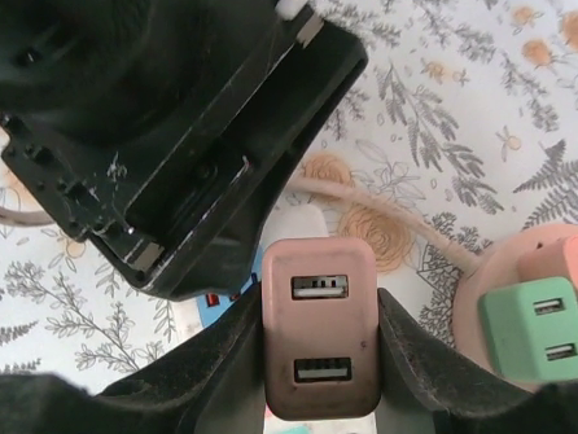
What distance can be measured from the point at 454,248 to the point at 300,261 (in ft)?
0.546

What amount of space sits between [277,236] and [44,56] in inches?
5.69

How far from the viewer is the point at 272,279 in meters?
0.114

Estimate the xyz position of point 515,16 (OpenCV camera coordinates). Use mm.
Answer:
(145, -129, 319)

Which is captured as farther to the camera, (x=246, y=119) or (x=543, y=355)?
(x=543, y=355)

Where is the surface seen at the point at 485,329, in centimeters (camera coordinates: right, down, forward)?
(9.1, 5.3, 23.0)

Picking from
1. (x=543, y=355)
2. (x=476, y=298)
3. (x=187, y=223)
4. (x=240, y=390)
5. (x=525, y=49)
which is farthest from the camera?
(x=525, y=49)

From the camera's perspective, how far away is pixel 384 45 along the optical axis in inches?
12.06

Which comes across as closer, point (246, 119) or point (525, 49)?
point (246, 119)

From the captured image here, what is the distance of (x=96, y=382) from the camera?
24.7 cm

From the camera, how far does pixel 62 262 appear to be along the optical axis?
261 millimetres

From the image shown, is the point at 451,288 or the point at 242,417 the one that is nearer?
the point at 242,417

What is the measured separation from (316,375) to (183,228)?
2.39 inches

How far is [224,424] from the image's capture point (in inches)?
3.42

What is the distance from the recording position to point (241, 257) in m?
0.205

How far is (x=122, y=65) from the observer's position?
0.389 ft

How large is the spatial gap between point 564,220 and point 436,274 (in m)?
0.086

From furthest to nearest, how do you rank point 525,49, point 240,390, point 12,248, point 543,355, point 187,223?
point 525,49 > point 12,248 > point 543,355 > point 187,223 > point 240,390

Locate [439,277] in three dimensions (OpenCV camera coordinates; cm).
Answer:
(8.2, 3.3, 27.1)

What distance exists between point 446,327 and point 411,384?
0.199 m

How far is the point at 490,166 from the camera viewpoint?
0.290 m

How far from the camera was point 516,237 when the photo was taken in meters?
0.251

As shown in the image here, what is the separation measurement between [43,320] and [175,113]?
164 millimetres
